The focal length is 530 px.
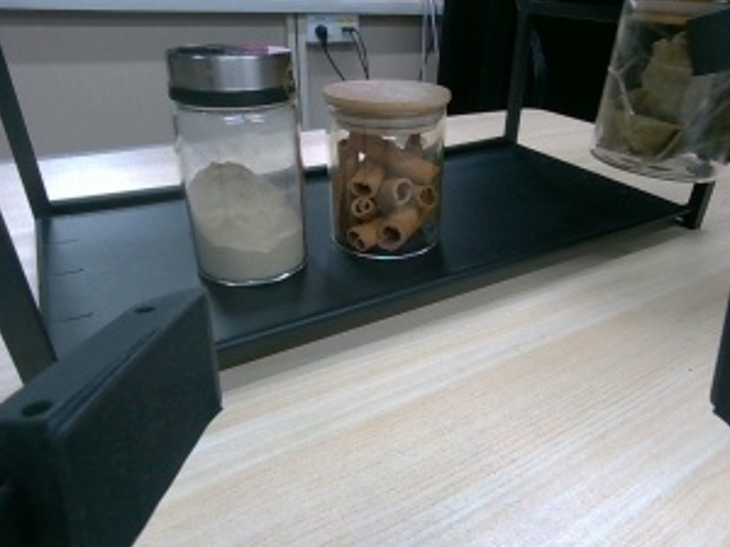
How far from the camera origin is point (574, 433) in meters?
0.21

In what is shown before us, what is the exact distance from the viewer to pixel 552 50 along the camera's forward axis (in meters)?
1.26

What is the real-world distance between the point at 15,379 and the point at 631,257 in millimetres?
353

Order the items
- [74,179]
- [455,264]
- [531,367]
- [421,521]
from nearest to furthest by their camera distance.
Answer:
[421,521] → [531,367] → [455,264] → [74,179]

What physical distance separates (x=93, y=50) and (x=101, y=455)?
1.79m

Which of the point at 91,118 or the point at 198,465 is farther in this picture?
the point at 91,118

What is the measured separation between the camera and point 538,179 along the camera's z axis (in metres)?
0.47

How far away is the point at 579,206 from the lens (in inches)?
16.17

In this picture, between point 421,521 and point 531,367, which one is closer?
point 421,521

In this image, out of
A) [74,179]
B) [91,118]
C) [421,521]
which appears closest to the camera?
[421,521]

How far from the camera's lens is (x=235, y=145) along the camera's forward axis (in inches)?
10.07

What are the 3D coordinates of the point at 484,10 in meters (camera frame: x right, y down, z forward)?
(0.332, -0.726, 1.425)

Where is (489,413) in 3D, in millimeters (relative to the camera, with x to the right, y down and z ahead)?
(52, 59, 217)

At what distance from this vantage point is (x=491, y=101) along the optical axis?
4.683 feet

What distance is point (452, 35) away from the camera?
1475 millimetres

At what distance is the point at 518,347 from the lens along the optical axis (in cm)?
25.8

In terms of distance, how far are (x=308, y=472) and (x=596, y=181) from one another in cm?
38.9

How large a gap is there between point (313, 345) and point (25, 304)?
0.12 meters

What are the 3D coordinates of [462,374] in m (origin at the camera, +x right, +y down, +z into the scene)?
(0.045, 0.046, 0.240)

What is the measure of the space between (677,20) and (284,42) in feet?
5.49

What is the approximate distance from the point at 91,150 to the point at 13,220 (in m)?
1.45

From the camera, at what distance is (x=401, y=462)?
0.20 metres

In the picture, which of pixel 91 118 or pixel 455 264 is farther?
pixel 91 118
